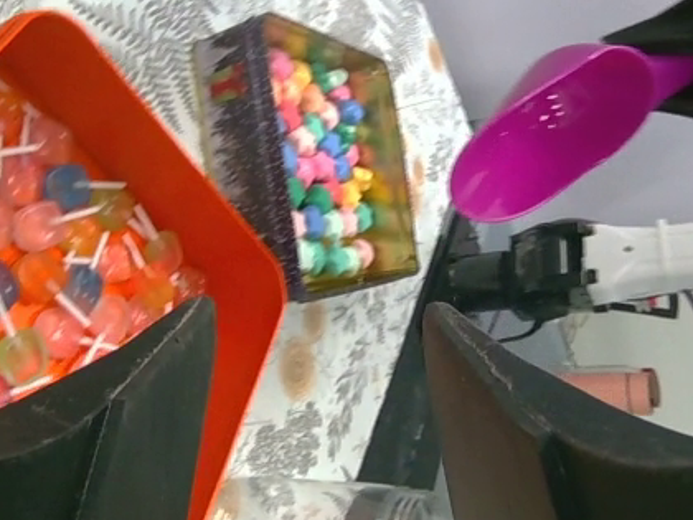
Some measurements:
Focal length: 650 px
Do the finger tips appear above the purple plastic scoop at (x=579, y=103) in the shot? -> No.
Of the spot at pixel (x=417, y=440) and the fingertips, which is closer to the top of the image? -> The fingertips are closer to the top edge than the spot at pixel (x=417, y=440).
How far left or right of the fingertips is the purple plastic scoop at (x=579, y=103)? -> About 113 mm to the right, I think.
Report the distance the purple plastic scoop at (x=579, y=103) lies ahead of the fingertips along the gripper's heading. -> Roughly 145 mm.
